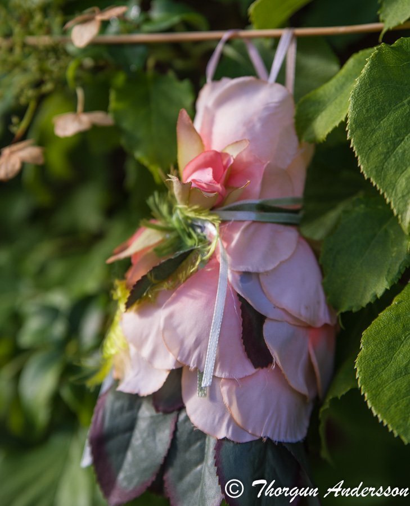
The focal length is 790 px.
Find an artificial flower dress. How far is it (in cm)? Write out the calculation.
Pixel: (256, 277)
Edges: (220, 46), (234, 440)
Apparent size = √((234 − 220)² + (440 − 46)²) = 394 px
Real size ≈ 18.4 cm
Distance from the camera = focal length × real size / apparent size = 790 × 18.4 / 394 = 36.9 cm
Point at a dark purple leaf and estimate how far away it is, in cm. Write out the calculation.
Pixel: (254, 335)
Edges: (238, 294), (262, 366)
Apparent size = √((262 − 238)² + (366 − 294)²) = 76 px
Real size ≈ 3.4 cm
Distance from the camera = focal length × real size / apparent size = 790 × 3.4 / 76 = 35.3 cm
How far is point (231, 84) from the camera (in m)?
0.39
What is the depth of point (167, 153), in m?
0.45
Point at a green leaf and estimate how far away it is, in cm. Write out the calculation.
Pixel: (363, 255)
Edges: (342, 311), (382, 200)
Apparent size = √((382 − 342)² + (311 − 200)²) = 118 px
Real size ≈ 5.6 cm
Distance from the camera = focal length × real size / apparent size = 790 × 5.6 / 118 = 37.5 cm
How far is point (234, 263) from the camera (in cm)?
36.3
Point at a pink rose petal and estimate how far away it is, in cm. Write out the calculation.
Pixel: (198, 325)
Edges: (185, 281), (227, 376)
Apparent size = √((227 − 185)² + (376 − 281)²) = 104 px
Real size ≈ 4.7 cm
Distance from the camera = focal length × real size / apparent size = 790 × 4.7 / 104 = 35.7 cm
